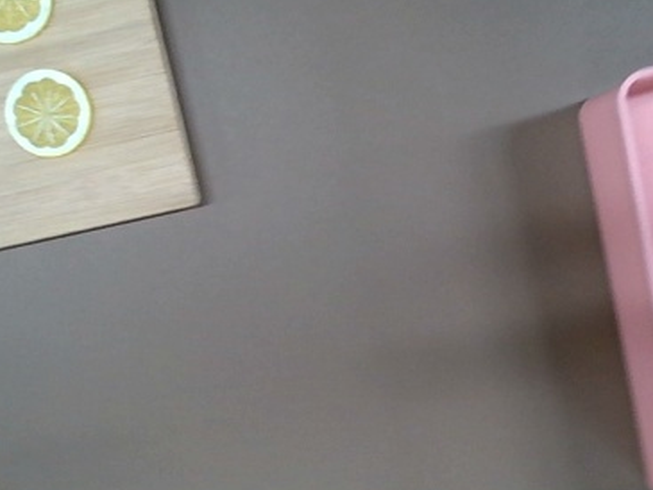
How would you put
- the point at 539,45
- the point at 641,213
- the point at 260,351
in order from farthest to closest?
the point at 260,351
the point at 539,45
the point at 641,213

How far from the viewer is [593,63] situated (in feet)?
1.570

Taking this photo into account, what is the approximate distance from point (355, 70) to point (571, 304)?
8.99 inches

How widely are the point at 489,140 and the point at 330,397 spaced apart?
0.219 metres

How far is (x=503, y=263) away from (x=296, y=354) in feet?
0.542

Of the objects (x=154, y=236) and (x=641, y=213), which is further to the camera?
(x=154, y=236)

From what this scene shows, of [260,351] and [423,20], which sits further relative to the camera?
[260,351]

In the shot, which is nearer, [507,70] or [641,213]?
[641,213]

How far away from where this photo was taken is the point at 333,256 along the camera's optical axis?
50.0 centimetres

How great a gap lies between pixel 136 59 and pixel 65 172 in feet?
0.302

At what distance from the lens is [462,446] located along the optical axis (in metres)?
0.516

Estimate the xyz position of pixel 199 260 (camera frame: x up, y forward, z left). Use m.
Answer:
(-0.012, 0.503, 0.092)

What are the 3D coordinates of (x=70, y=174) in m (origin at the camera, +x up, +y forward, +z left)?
(0.049, 0.484, 0.177)

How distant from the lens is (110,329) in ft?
1.678

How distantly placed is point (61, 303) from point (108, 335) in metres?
0.041

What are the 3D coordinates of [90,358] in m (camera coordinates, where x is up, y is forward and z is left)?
(-0.085, 0.515, 0.177)

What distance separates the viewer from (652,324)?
1.360 feet

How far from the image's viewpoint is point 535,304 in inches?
19.71

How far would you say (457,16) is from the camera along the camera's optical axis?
47.7 centimetres

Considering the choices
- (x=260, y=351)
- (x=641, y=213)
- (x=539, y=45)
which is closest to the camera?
(x=641, y=213)

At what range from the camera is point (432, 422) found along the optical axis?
20.24 inches

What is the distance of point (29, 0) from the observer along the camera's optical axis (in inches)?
18.40

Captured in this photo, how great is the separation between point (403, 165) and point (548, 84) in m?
0.113
